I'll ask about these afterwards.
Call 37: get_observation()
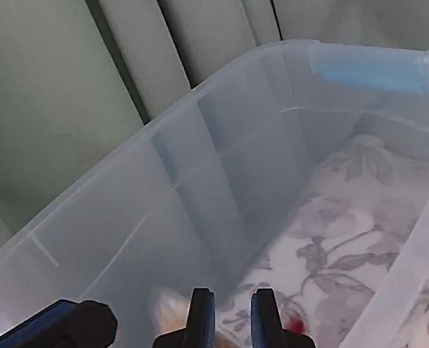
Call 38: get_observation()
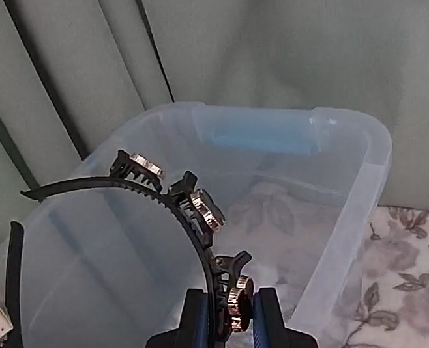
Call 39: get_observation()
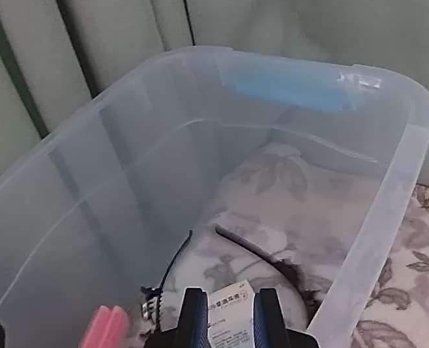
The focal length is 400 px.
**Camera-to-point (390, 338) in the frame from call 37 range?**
~11.0 cm

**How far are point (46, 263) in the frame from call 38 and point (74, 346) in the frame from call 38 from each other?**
~7.3 cm

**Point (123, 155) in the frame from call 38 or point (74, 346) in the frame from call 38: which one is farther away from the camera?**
point (74, 346) in the frame from call 38

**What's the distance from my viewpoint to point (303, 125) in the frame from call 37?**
~36.1 cm

